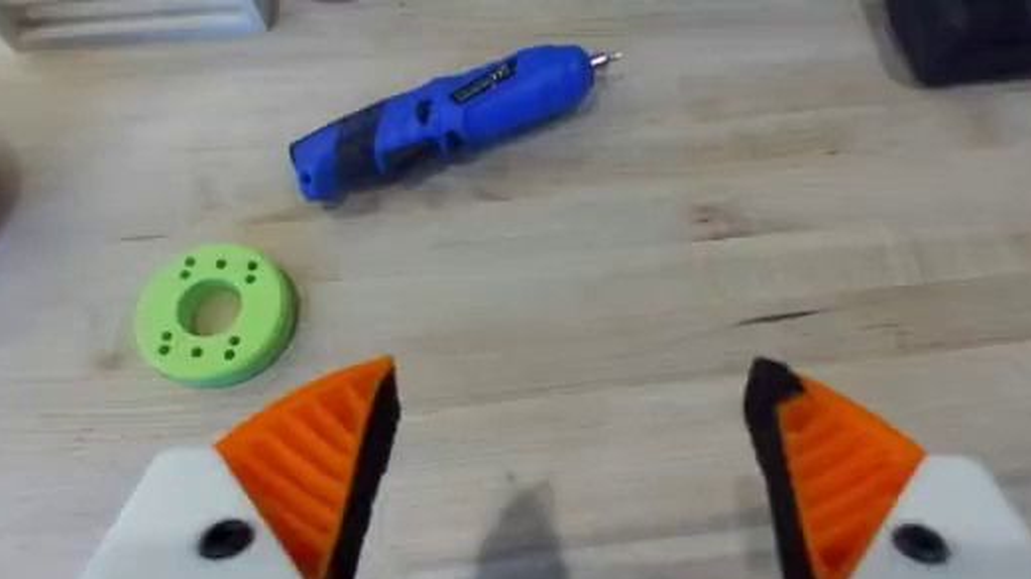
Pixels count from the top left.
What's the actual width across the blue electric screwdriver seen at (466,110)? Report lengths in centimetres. Best guess: 4.6 cm.
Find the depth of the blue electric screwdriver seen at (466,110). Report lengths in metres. Depth: 0.454 m.
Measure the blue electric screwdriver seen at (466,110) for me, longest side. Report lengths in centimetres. It measures roughly 23.2 cm.
